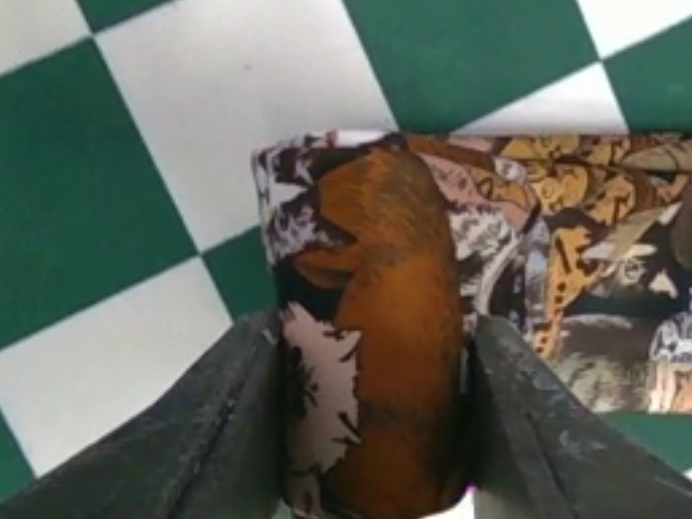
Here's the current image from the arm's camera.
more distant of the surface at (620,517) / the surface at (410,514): surface at (410,514)
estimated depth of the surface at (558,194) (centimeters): 18.0
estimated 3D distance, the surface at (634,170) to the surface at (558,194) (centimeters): 1.4
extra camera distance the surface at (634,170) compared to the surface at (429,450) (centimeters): 5.5
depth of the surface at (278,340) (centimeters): 13.2
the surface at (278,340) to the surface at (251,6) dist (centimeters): 6.7
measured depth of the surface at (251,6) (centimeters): 17.8
